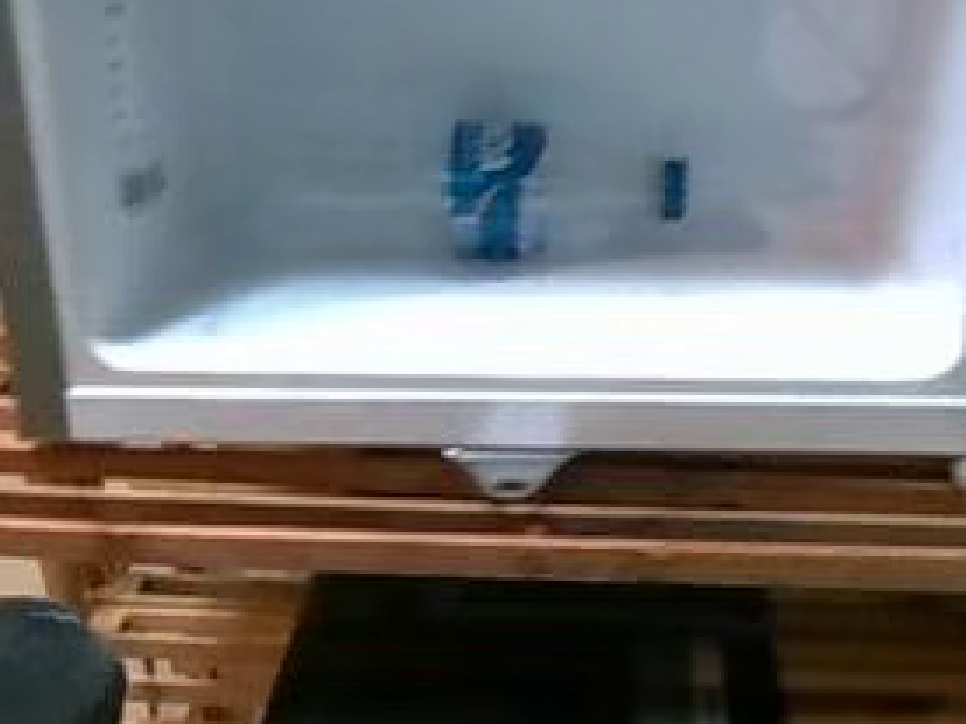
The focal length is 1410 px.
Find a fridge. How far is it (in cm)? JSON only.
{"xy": [512, 75], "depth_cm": 69.5}
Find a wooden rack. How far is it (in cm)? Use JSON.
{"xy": [512, 550], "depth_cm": 53.2}
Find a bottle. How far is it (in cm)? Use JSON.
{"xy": [491, 190], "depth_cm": 67.9}
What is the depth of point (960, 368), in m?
0.548
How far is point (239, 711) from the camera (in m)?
0.767
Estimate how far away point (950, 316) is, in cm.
55.7
